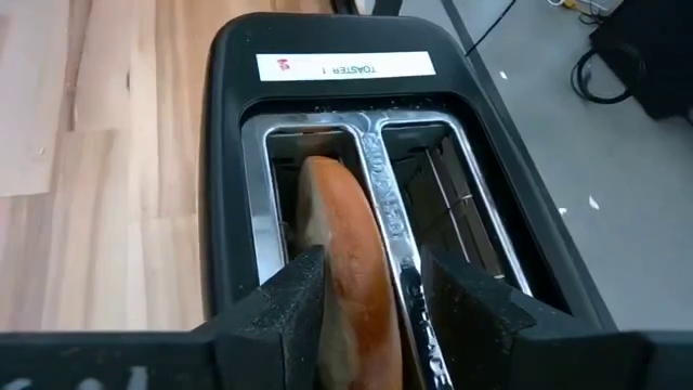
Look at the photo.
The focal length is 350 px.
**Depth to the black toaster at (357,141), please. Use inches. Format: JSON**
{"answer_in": 5.3}

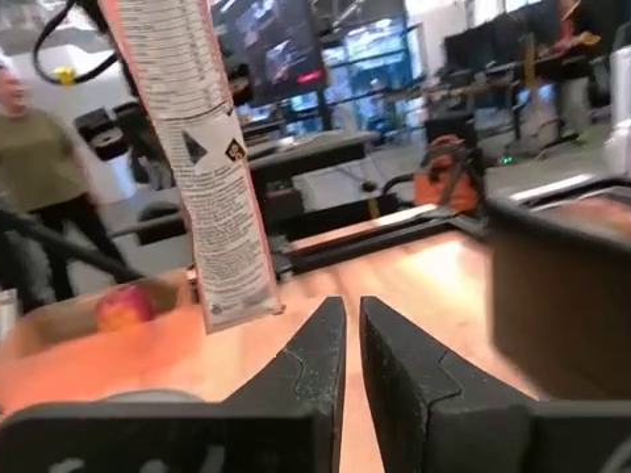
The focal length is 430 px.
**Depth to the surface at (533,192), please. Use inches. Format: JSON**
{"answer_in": 15.0}

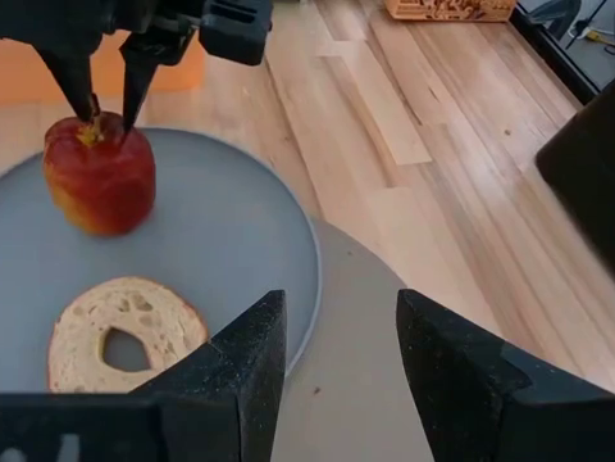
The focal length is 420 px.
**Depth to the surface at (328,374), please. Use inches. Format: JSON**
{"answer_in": 11.6}

